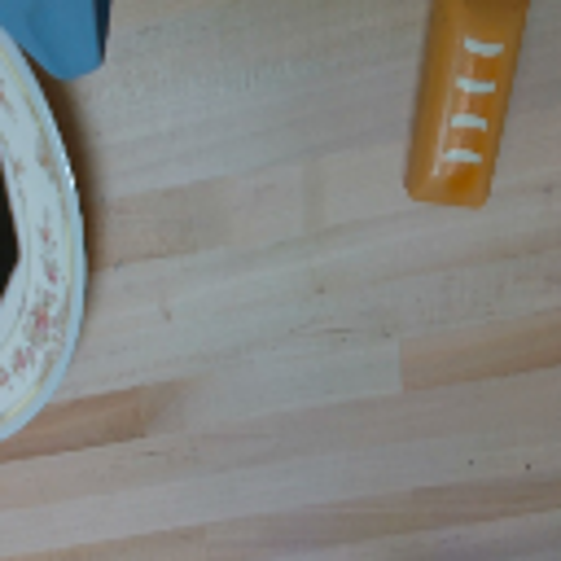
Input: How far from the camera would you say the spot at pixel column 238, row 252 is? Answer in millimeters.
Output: approx. 353 mm
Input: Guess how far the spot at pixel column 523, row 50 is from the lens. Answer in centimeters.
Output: approx. 31 cm
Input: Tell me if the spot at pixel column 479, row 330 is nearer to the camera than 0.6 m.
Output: yes
